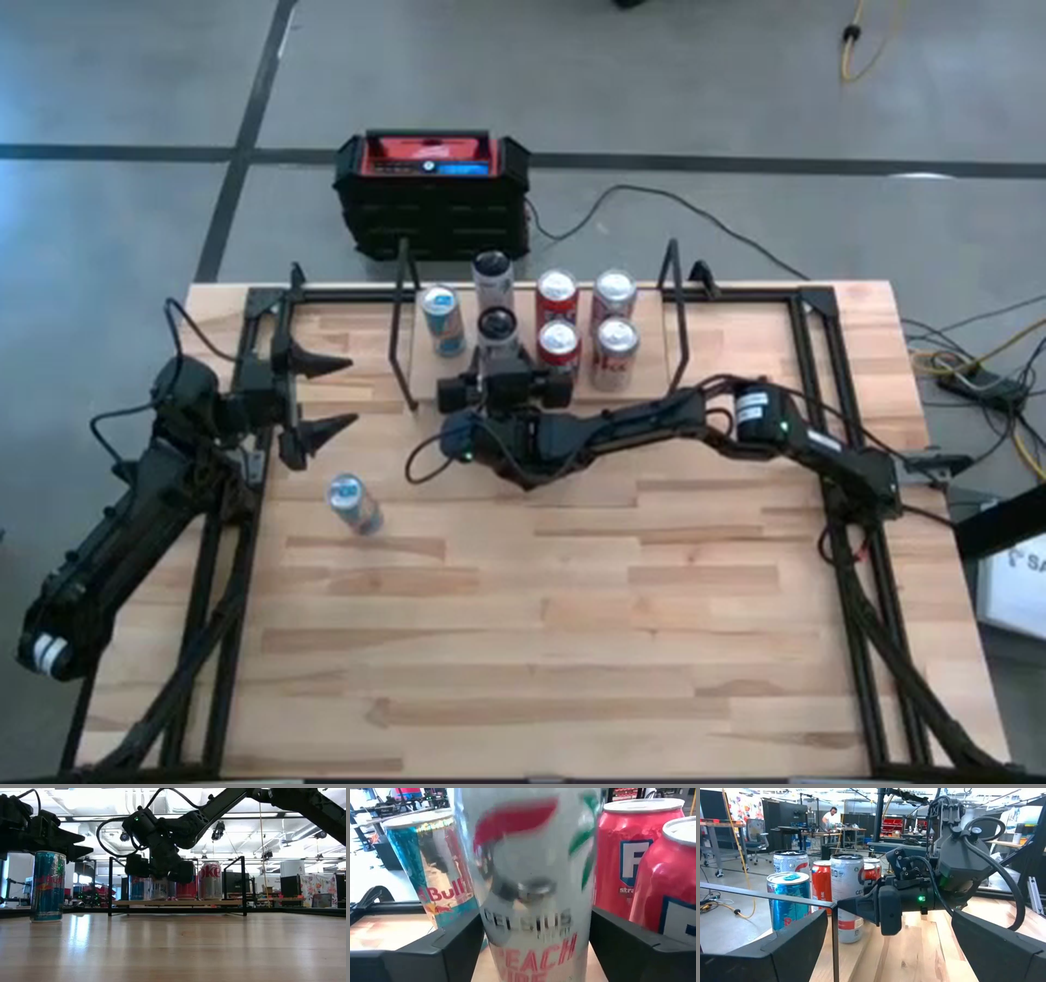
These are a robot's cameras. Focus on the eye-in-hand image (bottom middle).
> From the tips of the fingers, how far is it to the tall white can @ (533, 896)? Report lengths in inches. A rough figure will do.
2 in
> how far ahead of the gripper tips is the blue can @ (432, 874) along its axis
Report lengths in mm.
33 mm
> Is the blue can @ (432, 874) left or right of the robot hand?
left
